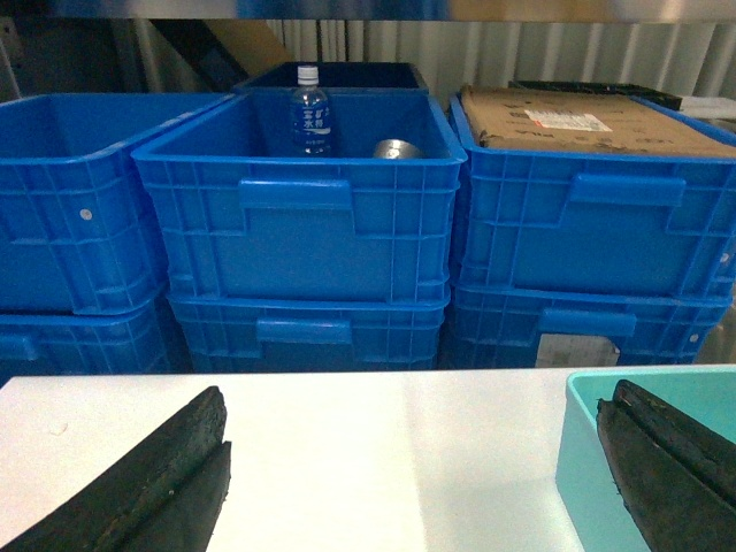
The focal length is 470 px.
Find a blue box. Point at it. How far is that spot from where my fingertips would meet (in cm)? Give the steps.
Where the fingertips would meet: pixel (418, 392), depth ≈ 10.0 cm
Blue box: pixel (261, 221), depth ≈ 45.7 cm
Forward = object depth − fingertip depth = 45.7 − 10.0 = 35.7 cm
Right of the fingertips ≈ -12.3 cm
Down from the fingertips ≈ -8.8 cm
Total distance = √(forward² + right² + down²) = √(35.7² + (-12.3)² + (-8.8)²) = 38.8 cm
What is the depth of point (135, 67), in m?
1.001
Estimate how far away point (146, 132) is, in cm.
49.4
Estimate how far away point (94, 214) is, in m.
0.426
